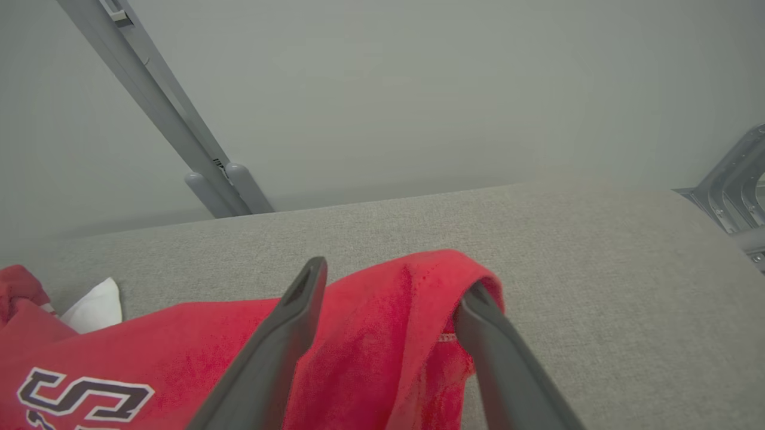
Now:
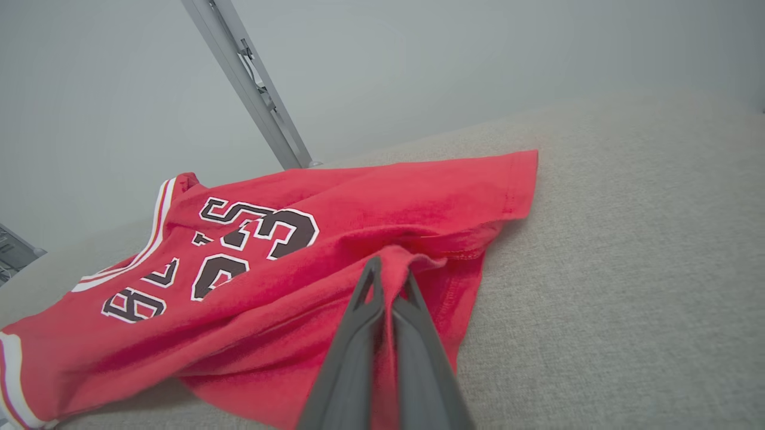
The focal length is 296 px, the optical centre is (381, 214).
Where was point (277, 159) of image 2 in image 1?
[174, 159]
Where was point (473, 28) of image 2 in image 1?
[437, 51]
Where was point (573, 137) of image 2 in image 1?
[530, 305]
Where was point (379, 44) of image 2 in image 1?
[315, 46]
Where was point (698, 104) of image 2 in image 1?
[668, 271]
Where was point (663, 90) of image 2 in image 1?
[633, 227]
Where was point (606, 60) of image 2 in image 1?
[572, 112]
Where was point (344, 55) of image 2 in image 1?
[265, 50]
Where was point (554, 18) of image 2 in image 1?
[532, 59]
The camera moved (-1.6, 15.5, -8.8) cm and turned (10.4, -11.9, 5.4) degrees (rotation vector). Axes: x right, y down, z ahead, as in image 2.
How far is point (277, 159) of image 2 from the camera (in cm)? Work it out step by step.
Same point in image 1: (174, 159)
Lens distortion: small
Corrected for the turn = (174, 159) rotated by (-10.4, 11.9, -5.4) degrees = (255, 231)
Shift in y = 231 - 159 = 72 px
Pixels from centre = 231 - 214 = 17 px
Depth = (focal length · move down - pixels from centre · move ahead) / shift = (296 · 15.5 - 17 · (-8.8)) / 72 = (4588 - (-149.6)) / 72 = 4737.6 / 72 = 65.8 cm
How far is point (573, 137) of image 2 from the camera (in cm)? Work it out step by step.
Same point in image 1: (530, 305)
Lens distortion: small
Corrected for the turn = (530, 305) rotated by (-10.4, 11.9, -5.4) degrees = (648, 366)
Shift in y = 366 - 137 = 229 px
Pixels from centre = 366 - 214 = 152 px
Depth = (focal length · move down - pixels from centre · move ahead) / shift = (296 · 15.5 - 152 · (-8.8)) / 229 = (4588 - (-1337.6)) / 229 = 5925.6 / 229 = 25.9 cm
